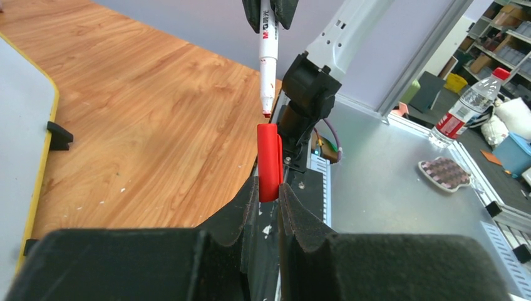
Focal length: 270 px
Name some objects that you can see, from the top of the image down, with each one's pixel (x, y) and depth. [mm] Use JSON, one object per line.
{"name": "cardboard box", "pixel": [511, 14], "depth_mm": 4639}
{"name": "cardboard box", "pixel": [511, 41], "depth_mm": 4483}
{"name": "cardboard box", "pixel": [483, 60], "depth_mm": 4852}
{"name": "yellow storage bin", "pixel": [454, 83], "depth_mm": 4904}
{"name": "plastic water bottle", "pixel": [479, 97], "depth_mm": 671}
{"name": "whiteboard", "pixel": [28, 98], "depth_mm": 304}
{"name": "white plastic bag", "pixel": [494, 131], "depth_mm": 3586}
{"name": "light blue bin", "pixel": [514, 153], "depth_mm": 3213}
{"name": "checkered pouch", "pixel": [446, 174], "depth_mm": 599}

